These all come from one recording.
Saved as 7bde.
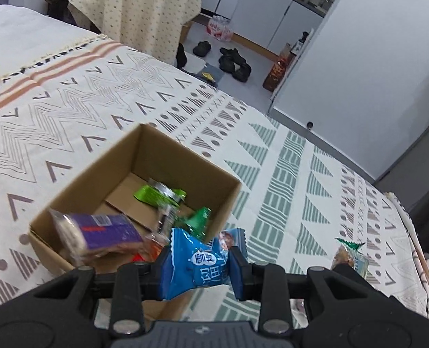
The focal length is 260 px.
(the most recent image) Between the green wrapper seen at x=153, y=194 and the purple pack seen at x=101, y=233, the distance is 119 mm.
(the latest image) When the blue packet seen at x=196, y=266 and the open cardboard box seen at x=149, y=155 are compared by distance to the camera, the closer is the blue packet.
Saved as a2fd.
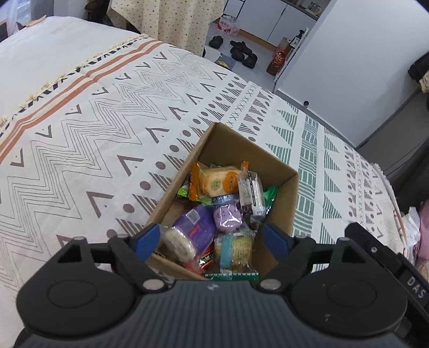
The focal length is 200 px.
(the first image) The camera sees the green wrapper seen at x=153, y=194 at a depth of 335 mm.
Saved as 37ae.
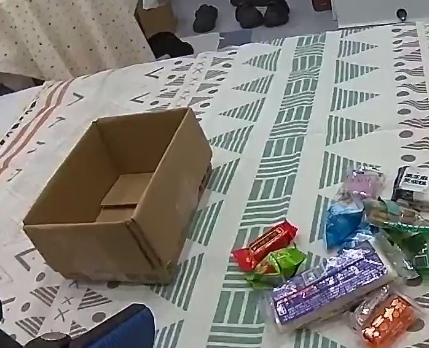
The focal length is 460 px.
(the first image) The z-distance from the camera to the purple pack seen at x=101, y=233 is 223 mm.
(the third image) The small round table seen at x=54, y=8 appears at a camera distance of 1088 mm.
